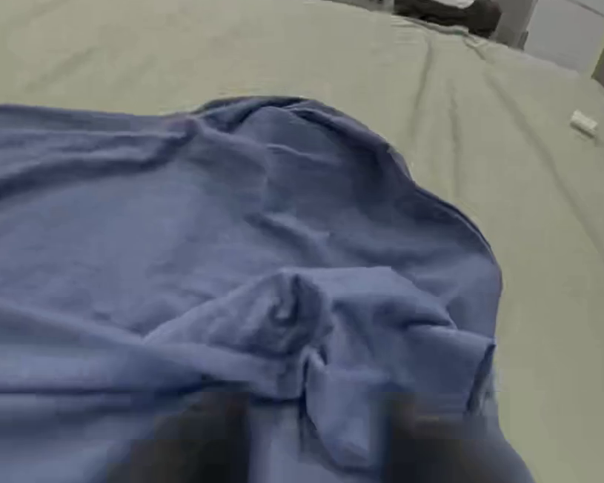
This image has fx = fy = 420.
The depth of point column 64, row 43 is 44.5 cm.
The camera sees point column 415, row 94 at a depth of 48.5 cm.
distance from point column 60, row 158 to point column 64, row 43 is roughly 28.7 cm
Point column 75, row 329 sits 19.1 cm from the camera.
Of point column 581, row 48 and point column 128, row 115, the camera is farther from point column 581, row 48.
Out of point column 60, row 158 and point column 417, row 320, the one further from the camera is point column 60, row 158.
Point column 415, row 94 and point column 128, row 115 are 33.6 cm apart.
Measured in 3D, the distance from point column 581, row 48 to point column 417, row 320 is 319.9 cm.
